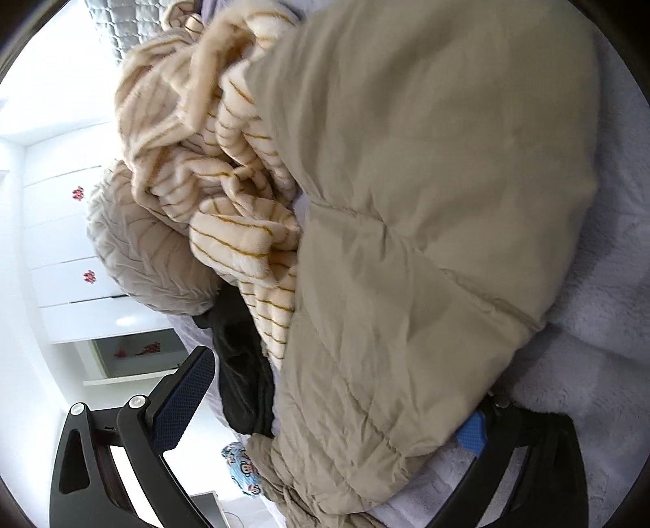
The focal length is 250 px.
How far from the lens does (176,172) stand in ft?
0.894

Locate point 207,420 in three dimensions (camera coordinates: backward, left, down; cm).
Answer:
(-212.3, 118.1, 148.0)

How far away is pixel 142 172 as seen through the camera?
0.260 m

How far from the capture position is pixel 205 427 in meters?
2.038

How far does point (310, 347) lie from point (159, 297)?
0.320 m

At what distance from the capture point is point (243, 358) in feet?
1.355

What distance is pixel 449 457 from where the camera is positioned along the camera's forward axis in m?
0.118

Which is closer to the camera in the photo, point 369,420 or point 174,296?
point 369,420

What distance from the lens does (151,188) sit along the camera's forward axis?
282 millimetres

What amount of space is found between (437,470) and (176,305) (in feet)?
1.500

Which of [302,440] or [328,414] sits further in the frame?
[302,440]

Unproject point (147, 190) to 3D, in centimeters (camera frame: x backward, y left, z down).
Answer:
(-28.1, 24.9, -12.6)

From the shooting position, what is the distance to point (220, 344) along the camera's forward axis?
15.94 inches

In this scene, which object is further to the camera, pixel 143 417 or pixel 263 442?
pixel 263 442

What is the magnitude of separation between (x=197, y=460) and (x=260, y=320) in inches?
93.09

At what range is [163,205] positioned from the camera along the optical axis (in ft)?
0.965

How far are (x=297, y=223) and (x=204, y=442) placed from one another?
256.0 centimetres

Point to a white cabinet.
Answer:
(61, 244)
